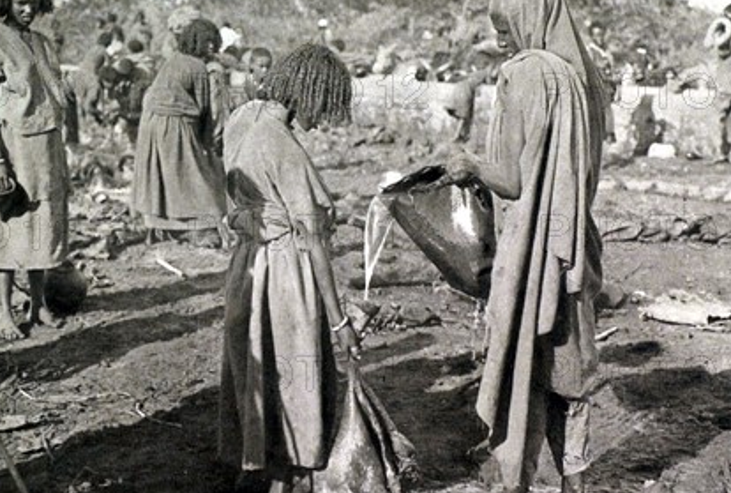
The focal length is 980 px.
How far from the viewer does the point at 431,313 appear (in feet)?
23.4

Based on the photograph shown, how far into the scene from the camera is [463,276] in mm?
4559

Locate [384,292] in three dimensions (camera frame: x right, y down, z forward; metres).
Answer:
(0.15, 0.37, 7.90)

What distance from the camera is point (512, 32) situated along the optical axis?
3943mm

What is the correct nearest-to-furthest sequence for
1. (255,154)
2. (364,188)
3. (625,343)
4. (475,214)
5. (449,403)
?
(255,154), (475,214), (449,403), (625,343), (364,188)

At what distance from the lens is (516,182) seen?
386 centimetres

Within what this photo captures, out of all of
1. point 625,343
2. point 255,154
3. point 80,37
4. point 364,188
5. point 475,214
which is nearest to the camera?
point 255,154

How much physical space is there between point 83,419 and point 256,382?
183cm

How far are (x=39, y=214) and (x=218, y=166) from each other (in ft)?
9.82

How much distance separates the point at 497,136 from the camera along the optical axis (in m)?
3.92

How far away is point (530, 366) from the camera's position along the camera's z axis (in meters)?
3.91

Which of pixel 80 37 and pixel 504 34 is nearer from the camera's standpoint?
pixel 504 34

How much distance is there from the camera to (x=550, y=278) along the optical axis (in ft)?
12.7

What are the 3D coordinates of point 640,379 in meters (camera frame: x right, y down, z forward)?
(1.71, 0.82, 6.08)

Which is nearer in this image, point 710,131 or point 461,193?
point 461,193

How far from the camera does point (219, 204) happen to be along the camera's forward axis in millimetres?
9351

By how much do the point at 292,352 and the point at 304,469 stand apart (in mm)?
507

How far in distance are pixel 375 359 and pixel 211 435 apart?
1517mm

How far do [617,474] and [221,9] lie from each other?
2909 cm

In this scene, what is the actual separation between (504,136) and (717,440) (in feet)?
7.60

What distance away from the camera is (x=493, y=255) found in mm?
4478

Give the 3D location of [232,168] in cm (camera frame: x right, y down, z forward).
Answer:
(-53, -31, 391)

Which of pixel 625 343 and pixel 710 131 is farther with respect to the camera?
pixel 710 131
